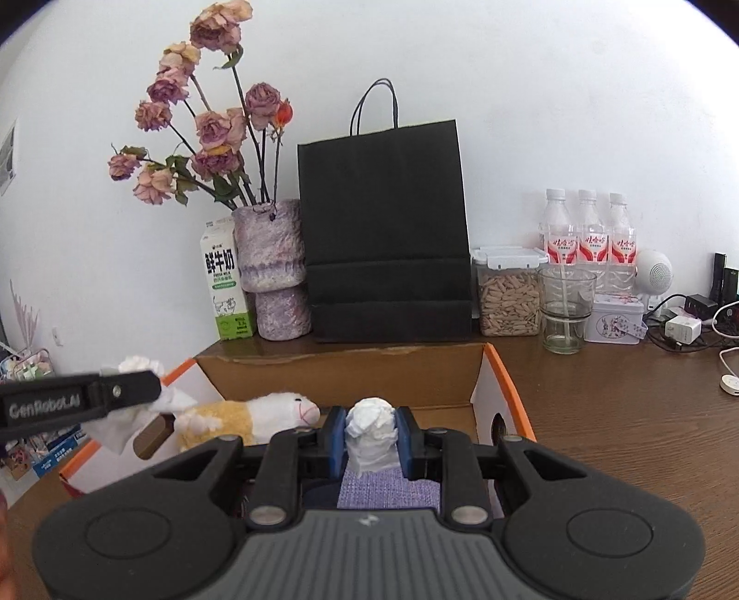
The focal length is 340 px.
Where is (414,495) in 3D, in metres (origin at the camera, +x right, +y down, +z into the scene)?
(0.027, 0.100, 0.194)

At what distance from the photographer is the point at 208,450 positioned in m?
0.080

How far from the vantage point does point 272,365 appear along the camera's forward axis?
0.351m

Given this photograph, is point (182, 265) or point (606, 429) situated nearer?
point (606, 429)

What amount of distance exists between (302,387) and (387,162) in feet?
1.087

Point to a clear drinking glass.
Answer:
[566,310]

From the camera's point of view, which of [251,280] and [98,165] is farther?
[98,165]

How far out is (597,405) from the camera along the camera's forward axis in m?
0.299

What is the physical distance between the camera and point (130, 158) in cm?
45.0

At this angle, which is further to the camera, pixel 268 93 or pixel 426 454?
pixel 268 93

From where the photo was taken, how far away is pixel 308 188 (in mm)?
489

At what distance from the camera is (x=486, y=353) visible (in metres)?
0.303

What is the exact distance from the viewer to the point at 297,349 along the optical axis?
0.556 meters

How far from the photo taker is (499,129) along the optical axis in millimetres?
472

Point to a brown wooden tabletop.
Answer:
[624,416]

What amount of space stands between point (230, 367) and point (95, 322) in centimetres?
96.1

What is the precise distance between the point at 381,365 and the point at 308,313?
30.7 cm

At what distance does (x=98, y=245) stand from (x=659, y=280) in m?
1.384

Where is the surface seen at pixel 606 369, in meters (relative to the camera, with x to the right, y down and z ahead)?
(0.300, 0.046, 0.361)
